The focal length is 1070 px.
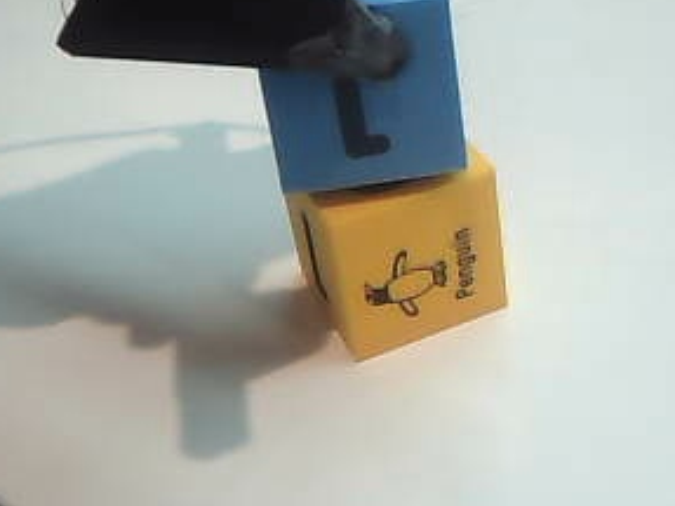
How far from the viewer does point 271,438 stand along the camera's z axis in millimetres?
297

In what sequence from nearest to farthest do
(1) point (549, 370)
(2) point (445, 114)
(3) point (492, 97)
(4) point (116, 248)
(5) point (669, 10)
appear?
(2) point (445, 114) → (1) point (549, 370) → (4) point (116, 248) → (3) point (492, 97) → (5) point (669, 10)

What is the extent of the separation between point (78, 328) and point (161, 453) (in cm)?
6.8

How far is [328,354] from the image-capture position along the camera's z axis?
32.0 centimetres

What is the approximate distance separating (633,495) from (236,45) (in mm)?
144

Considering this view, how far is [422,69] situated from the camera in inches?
10.70

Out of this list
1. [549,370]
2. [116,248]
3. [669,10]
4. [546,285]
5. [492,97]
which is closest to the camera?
[549,370]

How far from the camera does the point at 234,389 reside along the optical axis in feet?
1.032

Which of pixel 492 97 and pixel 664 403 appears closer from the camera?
pixel 664 403

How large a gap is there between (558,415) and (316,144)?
0.096 meters

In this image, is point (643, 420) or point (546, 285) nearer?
point (643, 420)

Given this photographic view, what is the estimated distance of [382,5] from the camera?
10.38 inches

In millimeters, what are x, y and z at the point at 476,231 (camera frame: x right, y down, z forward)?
(39, -6, 303)

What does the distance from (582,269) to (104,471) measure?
0.153 meters

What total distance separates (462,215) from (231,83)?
0.198m

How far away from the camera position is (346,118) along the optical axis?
10.92 inches

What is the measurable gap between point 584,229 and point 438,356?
0.072 m

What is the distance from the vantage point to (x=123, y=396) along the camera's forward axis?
320 mm

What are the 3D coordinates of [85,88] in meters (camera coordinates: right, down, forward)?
(-0.116, -0.076, 0.486)

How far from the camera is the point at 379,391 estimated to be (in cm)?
30.4

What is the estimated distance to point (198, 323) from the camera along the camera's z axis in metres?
0.340

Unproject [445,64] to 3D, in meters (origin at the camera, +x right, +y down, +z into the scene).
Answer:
(0.028, -0.048, 0.272)
